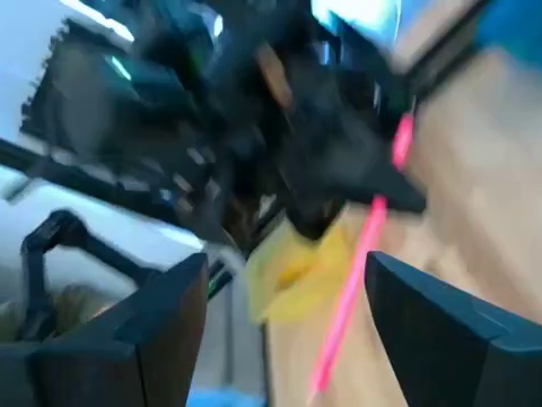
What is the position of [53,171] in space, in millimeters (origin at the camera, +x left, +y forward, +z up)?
(362, 592, 54)

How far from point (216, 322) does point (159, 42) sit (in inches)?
104.50

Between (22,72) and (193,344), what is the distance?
353.8cm

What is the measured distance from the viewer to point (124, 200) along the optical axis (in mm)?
656

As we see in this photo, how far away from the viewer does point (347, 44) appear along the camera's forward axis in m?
0.206

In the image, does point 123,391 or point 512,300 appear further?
point 512,300

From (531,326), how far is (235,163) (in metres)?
0.167

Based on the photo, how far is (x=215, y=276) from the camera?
0.910 metres

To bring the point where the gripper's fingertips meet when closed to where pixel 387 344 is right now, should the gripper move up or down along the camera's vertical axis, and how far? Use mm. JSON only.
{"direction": "down", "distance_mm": 17}

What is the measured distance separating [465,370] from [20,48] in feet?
11.710

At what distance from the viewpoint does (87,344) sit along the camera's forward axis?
0.184 feet

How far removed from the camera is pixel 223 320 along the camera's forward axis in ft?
8.457

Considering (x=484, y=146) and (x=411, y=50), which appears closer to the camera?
(x=484, y=146)

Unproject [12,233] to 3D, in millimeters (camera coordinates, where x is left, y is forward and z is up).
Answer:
(2222, 3043, -257)

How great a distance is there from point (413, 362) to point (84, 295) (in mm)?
764

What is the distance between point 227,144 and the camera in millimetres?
209

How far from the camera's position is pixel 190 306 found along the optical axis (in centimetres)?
8.3

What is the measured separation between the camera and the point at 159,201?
2.232 ft

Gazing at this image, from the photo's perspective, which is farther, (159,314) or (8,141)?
(8,141)

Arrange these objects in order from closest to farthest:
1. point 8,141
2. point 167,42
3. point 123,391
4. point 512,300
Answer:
point 123,391 → point 167,42 → point 512,300 → point 8,141

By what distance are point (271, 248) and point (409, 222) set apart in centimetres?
25.5

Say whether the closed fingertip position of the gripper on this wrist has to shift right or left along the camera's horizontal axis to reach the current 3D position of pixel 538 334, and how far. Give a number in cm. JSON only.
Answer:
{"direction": "right", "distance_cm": 4.0}

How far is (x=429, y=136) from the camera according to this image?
1.695 ft

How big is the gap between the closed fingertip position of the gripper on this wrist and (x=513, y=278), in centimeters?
34.4

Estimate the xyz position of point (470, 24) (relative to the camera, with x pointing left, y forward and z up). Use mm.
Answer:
(-273, 510, 246)

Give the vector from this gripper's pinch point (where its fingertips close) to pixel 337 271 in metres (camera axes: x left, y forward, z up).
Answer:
(-0.089, 0.427, -0.080)

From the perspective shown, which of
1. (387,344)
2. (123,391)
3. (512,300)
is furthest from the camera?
(512,300)
